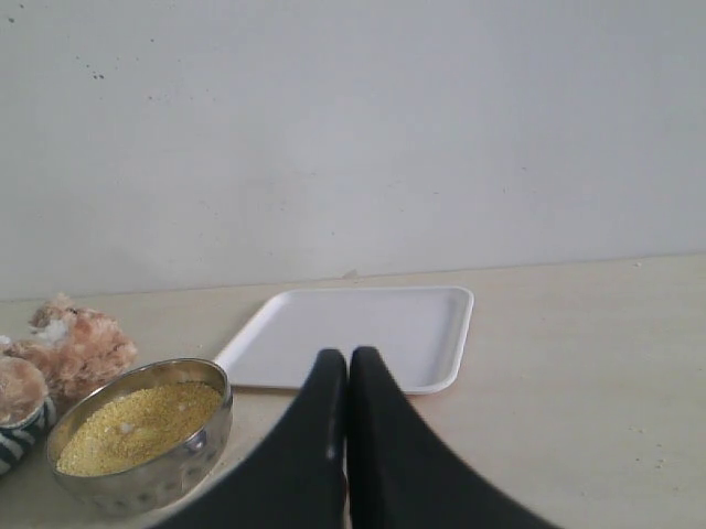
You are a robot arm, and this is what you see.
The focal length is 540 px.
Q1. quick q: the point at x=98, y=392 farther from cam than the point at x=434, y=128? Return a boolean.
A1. False

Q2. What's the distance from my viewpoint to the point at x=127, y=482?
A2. About 36.9 cm.

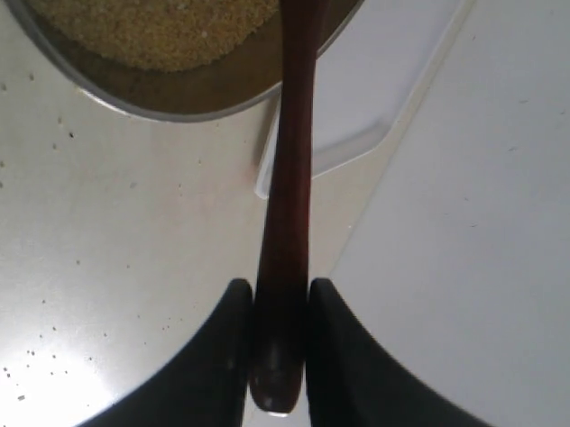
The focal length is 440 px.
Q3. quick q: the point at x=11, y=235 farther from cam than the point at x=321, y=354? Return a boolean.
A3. True

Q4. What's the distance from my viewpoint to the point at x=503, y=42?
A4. About 41.7 cm.

